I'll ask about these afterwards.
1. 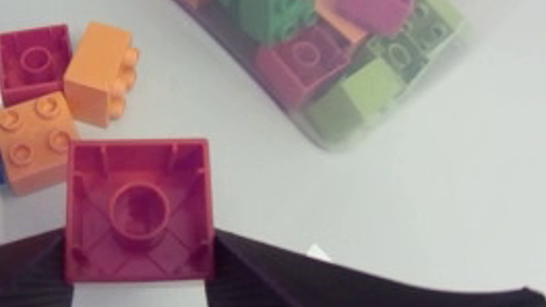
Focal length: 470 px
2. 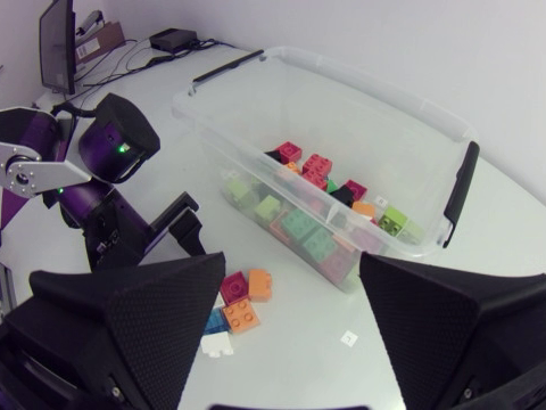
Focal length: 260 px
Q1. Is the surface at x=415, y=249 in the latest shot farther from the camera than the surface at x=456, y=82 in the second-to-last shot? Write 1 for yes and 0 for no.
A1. 0

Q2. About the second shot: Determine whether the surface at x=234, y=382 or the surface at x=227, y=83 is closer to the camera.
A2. The surface at x=234, y=382.

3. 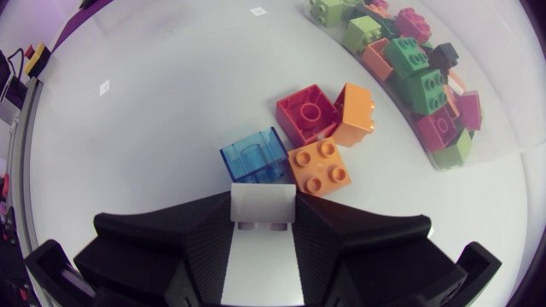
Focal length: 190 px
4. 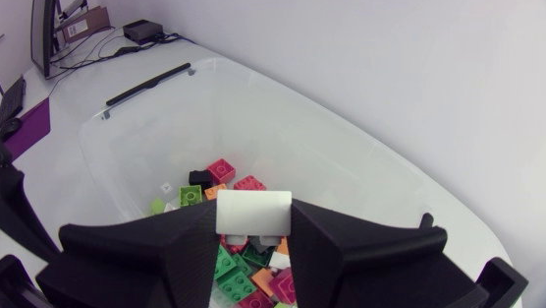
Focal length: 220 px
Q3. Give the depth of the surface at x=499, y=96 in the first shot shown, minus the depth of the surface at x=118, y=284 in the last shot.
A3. 26.3 centimetres.

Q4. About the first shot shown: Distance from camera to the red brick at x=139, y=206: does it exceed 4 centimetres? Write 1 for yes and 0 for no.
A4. 1

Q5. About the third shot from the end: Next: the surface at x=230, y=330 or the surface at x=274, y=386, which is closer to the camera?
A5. The surface at x=274, y=386.

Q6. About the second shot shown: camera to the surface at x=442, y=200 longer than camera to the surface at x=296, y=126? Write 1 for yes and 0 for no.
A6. 0

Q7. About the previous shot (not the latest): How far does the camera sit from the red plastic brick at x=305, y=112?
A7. About 12.4 centimetres.

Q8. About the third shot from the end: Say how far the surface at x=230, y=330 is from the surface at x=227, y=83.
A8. About 29.2 centimetres.

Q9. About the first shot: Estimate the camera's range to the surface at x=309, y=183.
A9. About 21.6 centimetres.

